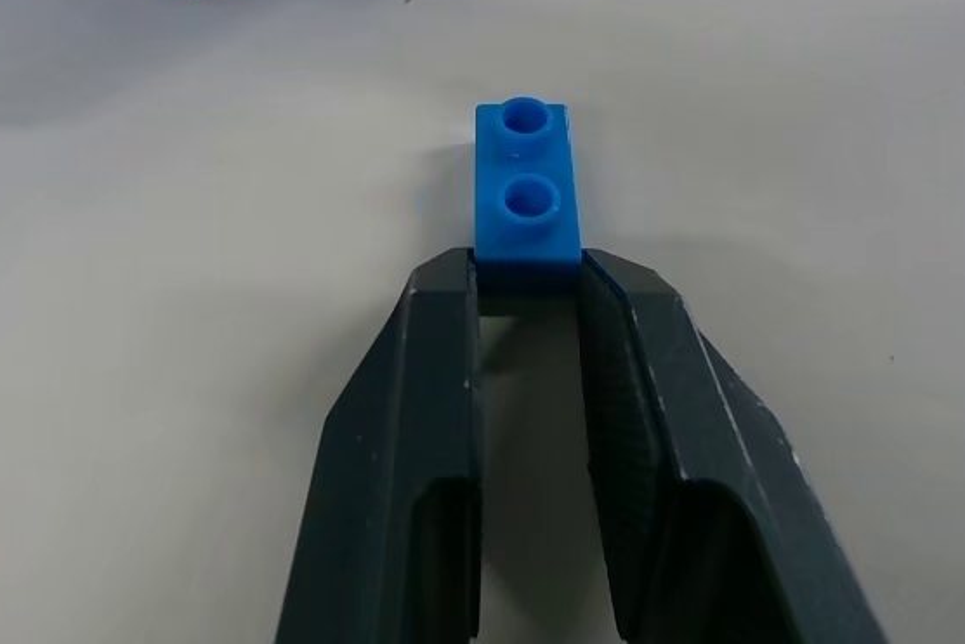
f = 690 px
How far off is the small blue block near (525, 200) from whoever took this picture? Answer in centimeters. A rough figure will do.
Its depth is about 10cm.

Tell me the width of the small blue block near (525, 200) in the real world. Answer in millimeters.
Roughly 14mm.

